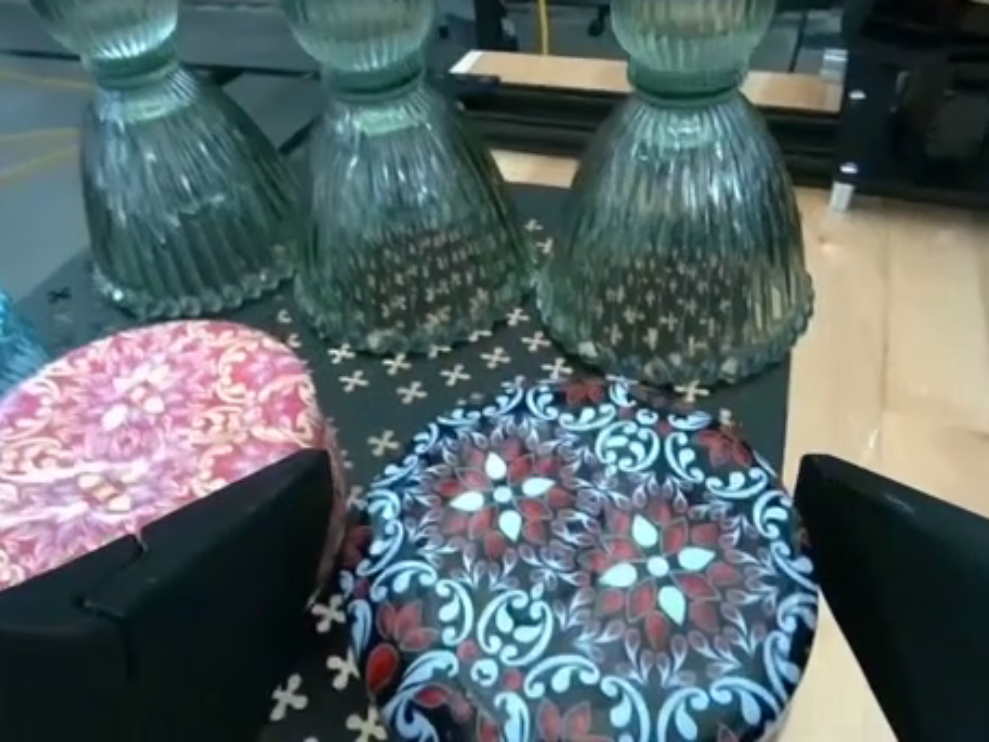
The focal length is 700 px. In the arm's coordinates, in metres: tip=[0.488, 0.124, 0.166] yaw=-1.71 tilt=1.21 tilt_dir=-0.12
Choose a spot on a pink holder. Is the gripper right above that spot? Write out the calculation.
Pink holder: pixel (124, 451)
Where the gripper would land: (560, 482)
Error right in the picture ≈ -0.069 m
Error up in the picture ≈ 0.005 m
Picture right, in the arm's axes = (cos(yaw), sin(yaw)) = (cos(-1.71), sin(-1.71)) = (-0.139, -0.990)
Picture up, in the arm's axes = (-sin(yaw), cos(yaw)) = (0.990, -0.139)
Move = error right × picture right + error up × picture up = -0.069 × (-0.139, -0.990) + 0.005 × (0.990, -0.139) = (0.015, 0.068) m
Goal = tip + move = (0.488, 0.124) + (0.015, 0.068) = (0.503, 0.192) m
Length of the move = √(0.015² + 0.068²) = 0.070 m
Lined up (within 0.02 m)? 0.070 ≥ 0.02, so no
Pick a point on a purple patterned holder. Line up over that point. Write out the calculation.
Purple patterned holder: pixel (587, 559)
Where the gripper would land: (560, 482)
Error right in the picture ≈ 0.002 m
Error up in the picture ≈ -0.018 m
Picture right, in the arm's axes = (cos(yaw), sin(yaw)) = (cos(-1.71), sin(-1.71)) = (-0.139, -0.990)
Picture up, in the arm's axes = (-sin(yaw), cos(yaw)) = (0.990, -0.139)
Move = error right × picture right + error up × picture up = 0.002 × (-0.139, -0.990) + (-0.018) × (0.990, -0.139) = (-0.018, 0.001) m
Goal = tip + move = (0.488, 0.124) + (-0.018, 0.001) = (0.470, 0.125) m
Length of the move = √((-0.018)² + 0.001²) = 0.018 m
Lined up before the move (within 0.02 m)? 0.018 < 0.02, so yes
